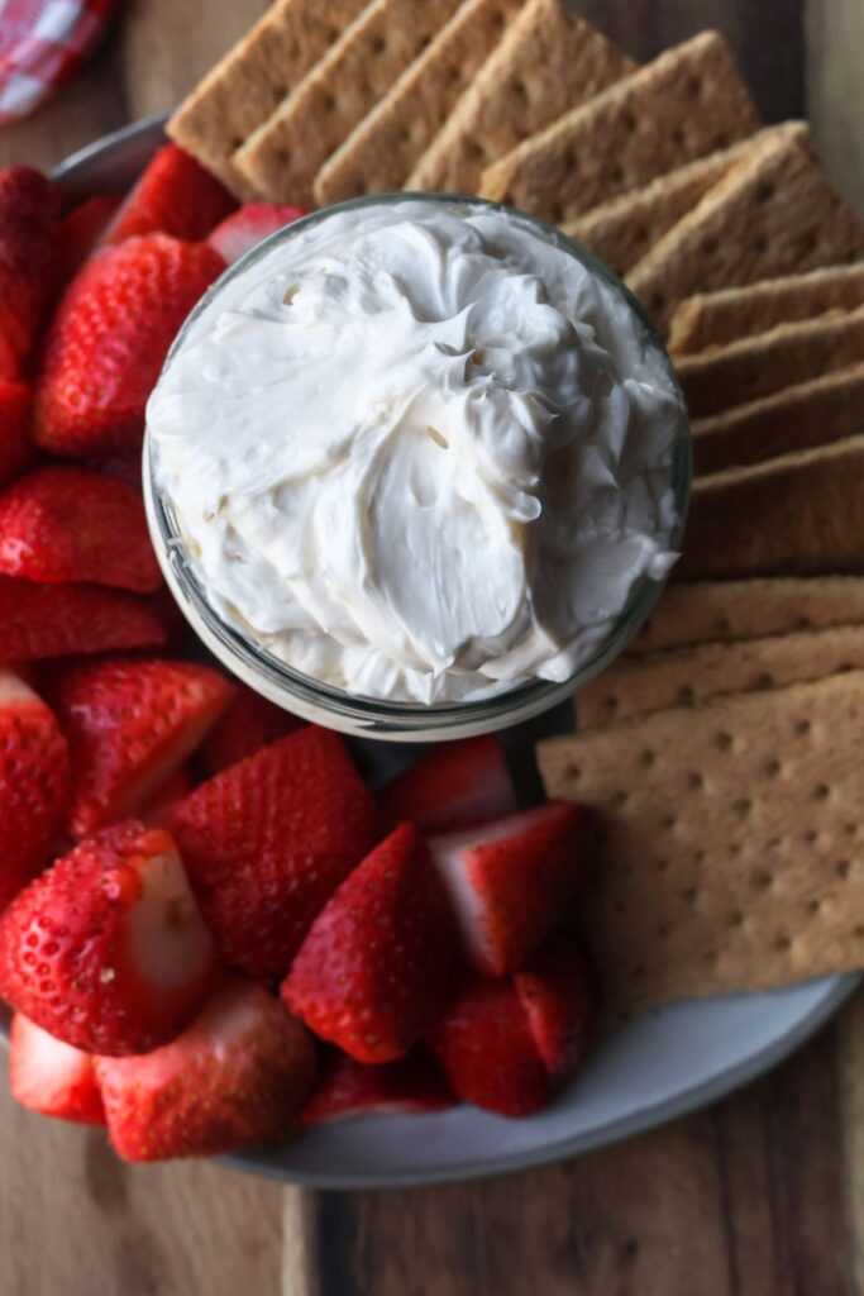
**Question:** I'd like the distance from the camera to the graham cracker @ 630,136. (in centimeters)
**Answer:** 38.2 centimeters

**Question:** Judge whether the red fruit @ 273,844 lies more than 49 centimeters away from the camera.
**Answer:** no

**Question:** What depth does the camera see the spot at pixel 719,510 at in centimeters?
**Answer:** 37.4 centimeters

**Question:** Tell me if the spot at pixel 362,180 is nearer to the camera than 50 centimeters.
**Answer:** yes

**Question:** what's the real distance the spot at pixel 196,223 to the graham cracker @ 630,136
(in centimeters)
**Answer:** 9.0 centimeters

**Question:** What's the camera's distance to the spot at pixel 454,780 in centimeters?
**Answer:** 38.8 centimeters

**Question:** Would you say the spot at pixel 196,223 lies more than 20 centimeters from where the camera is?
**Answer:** yes

